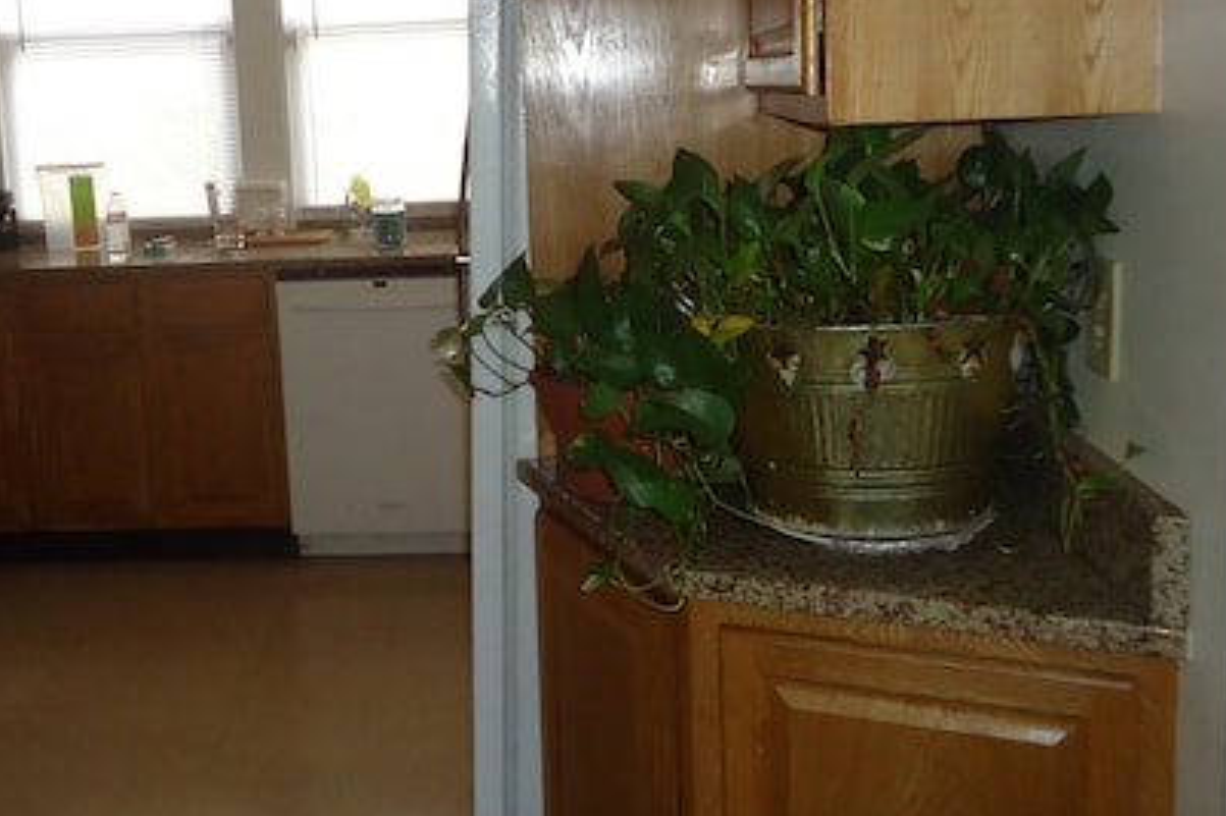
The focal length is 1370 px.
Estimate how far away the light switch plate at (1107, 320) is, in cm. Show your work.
Edges: (1107, 258), (1101, 378)
Actual size ≈ 12.3 cm
Size in pixels = √((1107 − 1101)² + (378 − 258)²) = 120 px
Depth = focal length × actual size ÷ size in pixels = 1370 × 12.3 ÷ 120 = 140.4 cm
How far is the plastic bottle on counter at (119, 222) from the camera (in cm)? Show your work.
Edges: (116, 190), (119, 261)
Actual size ≈ 22.1 cm
Size in pixels = √((119 − 116)² + (261 − 190)²) = 71 px
Depth = focal length × actual size ÷ size in pixels = 1370 × 22.1 ÷ 71 = 426.4 cm
